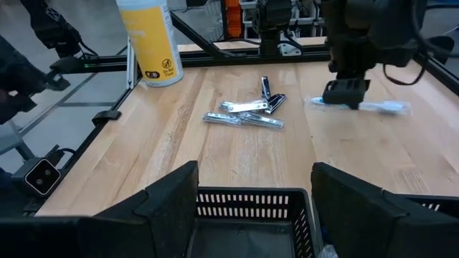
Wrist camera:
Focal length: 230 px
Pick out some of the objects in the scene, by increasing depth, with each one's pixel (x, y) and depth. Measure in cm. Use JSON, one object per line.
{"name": "black plastic basket", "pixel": [449, 206], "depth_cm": 23.9}
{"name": "black plastic basket", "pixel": [231, 222], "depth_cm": 29.4}
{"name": "black camera", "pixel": [37, 177], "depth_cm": 33.4}
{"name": "silver nail clipper", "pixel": [247, 117], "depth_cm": 44.0}
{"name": "silver nail clipper", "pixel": [230, 120], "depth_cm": 44.4}
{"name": "silver nail clipper", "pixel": [258, 104], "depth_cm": 45.9}
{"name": "silver nail clipper", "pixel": [274, 102], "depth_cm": 47.1}
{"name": "yellow white canister", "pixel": [148, 25], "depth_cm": 48.9}
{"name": "silver nail clipper", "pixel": [266, 94], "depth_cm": 49.9}

